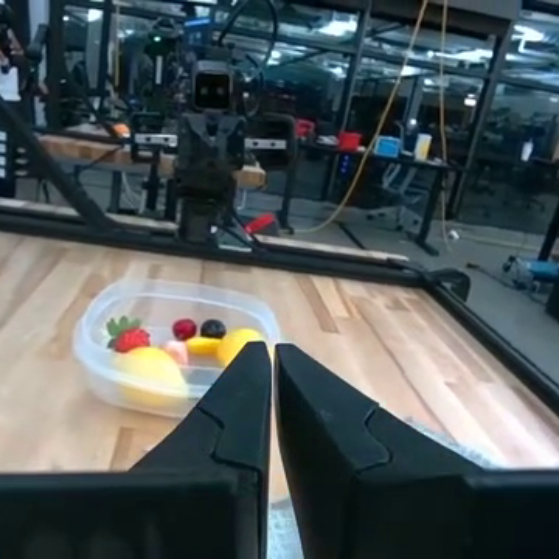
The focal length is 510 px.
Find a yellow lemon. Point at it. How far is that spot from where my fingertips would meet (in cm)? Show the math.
Where the fingertips would meet: pixel (282, 365), depth ~ 10.9 cm
Yellow lemon: pixel (146, 364), depth ~ 37.3 cm
Ahead = object depth - fingertip depth = 37.3 - 10.9 = 26.4 cm
Right of the fingertips ~ -7.4 cm
Down from the fingertips ~ 4.4 cm
Total distance = sqrt(ahead**2 + right**2 + down**2) = sqrt(26.4**2 + (-7.4)**2 + 4.4**2) = 27.8 cm
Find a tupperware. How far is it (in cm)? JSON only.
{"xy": [160, 302], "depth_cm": 50.7}
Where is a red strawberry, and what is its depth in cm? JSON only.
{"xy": [184, 328], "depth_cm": 49.0}
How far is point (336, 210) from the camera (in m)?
4.31
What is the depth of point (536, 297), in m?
3.60
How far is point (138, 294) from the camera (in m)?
0.49
